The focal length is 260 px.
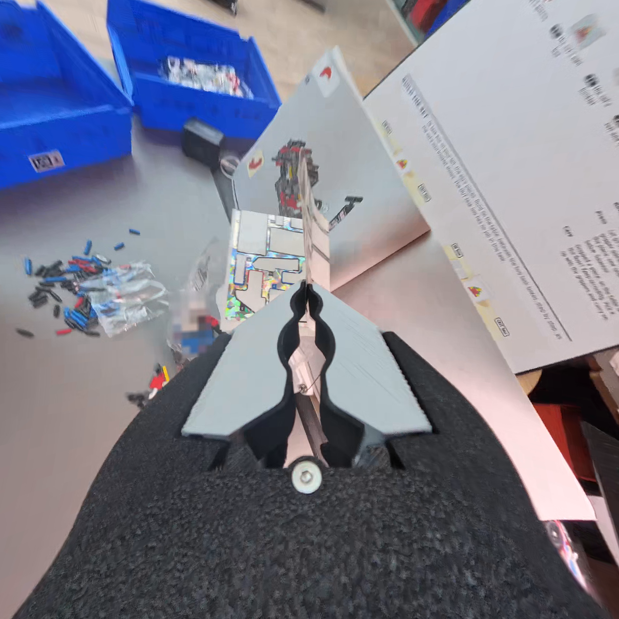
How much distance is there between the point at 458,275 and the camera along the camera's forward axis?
225 millimetres

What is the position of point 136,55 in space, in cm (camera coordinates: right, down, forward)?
(-37.2, -54.6, 56.2)

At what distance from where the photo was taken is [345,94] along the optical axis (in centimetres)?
25.8

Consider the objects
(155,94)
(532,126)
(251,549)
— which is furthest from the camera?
(155,94)

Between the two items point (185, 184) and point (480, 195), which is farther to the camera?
point (185, 184)

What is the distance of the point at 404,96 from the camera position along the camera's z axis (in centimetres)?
23.3

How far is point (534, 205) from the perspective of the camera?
7.75 inches

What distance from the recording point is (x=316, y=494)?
50 mm

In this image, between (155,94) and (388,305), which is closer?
(388,305)

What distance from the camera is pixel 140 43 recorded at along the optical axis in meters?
0.55

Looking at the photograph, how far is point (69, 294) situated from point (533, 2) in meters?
0.58

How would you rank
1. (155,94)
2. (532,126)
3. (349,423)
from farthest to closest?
(155,94), (532,126), (349,423)

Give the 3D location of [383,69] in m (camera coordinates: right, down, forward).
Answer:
(0.783, -2.525, 2.755)

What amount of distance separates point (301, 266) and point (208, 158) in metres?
0.51

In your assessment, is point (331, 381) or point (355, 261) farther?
point (355, 261)

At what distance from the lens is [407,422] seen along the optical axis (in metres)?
0.07

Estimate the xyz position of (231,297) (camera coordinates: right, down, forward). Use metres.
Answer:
(-0.049, -0.007, 0.163)

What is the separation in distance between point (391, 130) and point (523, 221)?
138 mm

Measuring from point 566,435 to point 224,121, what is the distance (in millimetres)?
2113

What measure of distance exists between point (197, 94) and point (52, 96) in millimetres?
248

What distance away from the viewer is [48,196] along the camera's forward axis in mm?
412

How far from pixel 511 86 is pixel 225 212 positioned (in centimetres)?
47.6

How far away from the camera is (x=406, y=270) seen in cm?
23.8
